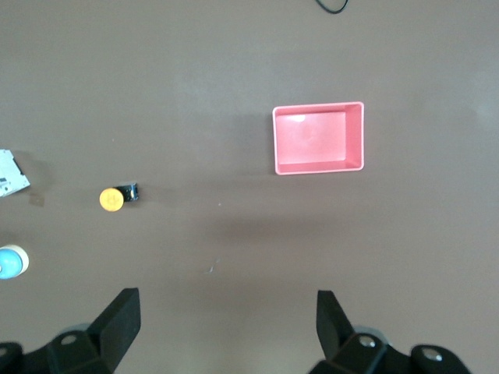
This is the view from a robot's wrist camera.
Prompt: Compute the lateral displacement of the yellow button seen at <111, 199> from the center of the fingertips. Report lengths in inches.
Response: Left by 8.5 inches.

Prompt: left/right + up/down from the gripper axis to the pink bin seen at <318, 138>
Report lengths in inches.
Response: Right by 5.4 inches / up by 4.1 inches.

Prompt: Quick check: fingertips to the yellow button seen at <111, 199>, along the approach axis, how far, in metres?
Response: 0.338 metres.

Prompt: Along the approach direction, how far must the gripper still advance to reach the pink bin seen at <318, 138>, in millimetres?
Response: 404 millimetres.

